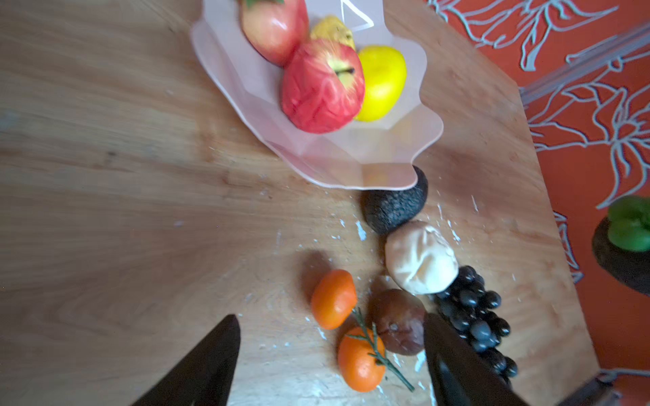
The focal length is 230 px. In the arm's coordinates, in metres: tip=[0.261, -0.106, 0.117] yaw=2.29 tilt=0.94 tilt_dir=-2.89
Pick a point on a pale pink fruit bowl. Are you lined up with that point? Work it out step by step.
Pale pink fruit bowl: at (362, 157)
Where the gripper would land if lowered straight down: (259, 304)
Error right in the image ~ 0.090 m
Error up in the image ~ 0.136 m
Image right, in the arm's axes = (cos(yaw), sin(yaw)) = (cos(2.29), sin(2.29)) = (-0.659, 0.752)
Image up, in the arm's axes = (-sin(yaw), cos(yaw)) = (-0.752, -0.659)
Move = error right * image right + error up * image up = 0.090 * (-0.659, 0.752) + 0.136 * (-0.752, -0.659) = (-0.162, -0.022) m
Goal = tip + move = (0.261, -0.106) + (-0.162, -0.022) = (0.099, -0.128) m
Length of the move = sqrt((-0.162)**2 + (-0.022)**2) = 0.163 m
Lined up (within 0.02 m)? 0.163 >= 0.02, so no
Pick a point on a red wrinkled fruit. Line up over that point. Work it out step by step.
Red wrinkled fruit: at (323, 83)
Where the gripper would land if lowered straight down: (259, 304)
Error right in the image ~ 0.016 m
Error up in the image ~ 0.158 m
Image right, in the arm's axes = (cos(yaw), sin(yaw)) = (cos(2.29), sin(2.29)) = (-0.659, 0.752)
Image up, in the arm's axes = (-sin(yaw), cos(yaw)) = (-0.752, -0.659)
Move = error right * image right + error up * image up = 0.016 * (-0.659, 0.752) + 0.158 * (-0.752, -0.659) = (-0.129, -0.092) m
Goal = tip + move = (0.261, -0.106) + (-0.129, -0.092) = (0.132, -0.198) m
Length of the move = sqrt((-0.129)**2 + (-0.092)**2) = 0.158 m
Lined up already (within 0.02 m)? 0.158 >= 0.02, so no
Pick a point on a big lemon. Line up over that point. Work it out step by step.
Big lemon: at (382, 60)
Where the gripper would land if lowered straight down: (259, 304)
Error right in the image ~ 0.080 m
Error up in the image ~ 0.212 m
Image right, in the arm's axes = (cos(yaw), sin(yaw)) = (cos(2.29), sin(2.29)) = (-0.659, 0.752)
Image up, in the arm's axes = (-sin(yaw), cos(yaw)) = (-0.752, -0.659)
Move = error right * image right + error up * image up = 0.080 * (-0.659, 0.752) + 0.212 * (-0.752, -0.659) = (-0.212, -0.080) m
Goal = tip + move = (0.261, -0.106) + (-0.212, -0.080) = (0.049, -0.186) m
Length of the move = sqrt((-0.212)**2 + (-0.080)**2) = 0.227 m
Lined up already (within 0.02 m)? 0.227 >= 0.02, so no
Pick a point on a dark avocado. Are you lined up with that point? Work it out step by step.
Dark avocado: at (391, 207)
Where the gripper would land if lowered straight down: (259, 304)
Error right in the image ~ 0.111 m
Error up in the image ~ 0.081 m
Image right, in the arm's axes = (cos(yaw), sin(yaw)) = (cos(2.29), sin(2.29)) = (-0.659, 0.752)
Image up, in the arm's axes = (-sin(yaw), cos(yaw)) = (-0.752, -0.659)
Move = error right * image right + error up * image up = 0.111 * (-0.659, 0.752) + 0.081 * (-0.752, -0.659) = (-0.134, 0.030) m
Goal = tip + move = (0.261, -0.106) + (-0.134, 0.030) = (0.127, -0.076) m
Length of the move = sqrt((-0.134)**2 + 0.030**2) = 0.137 m
Lined up (within 0.02 m)? 0.137 >= 0.02, so no
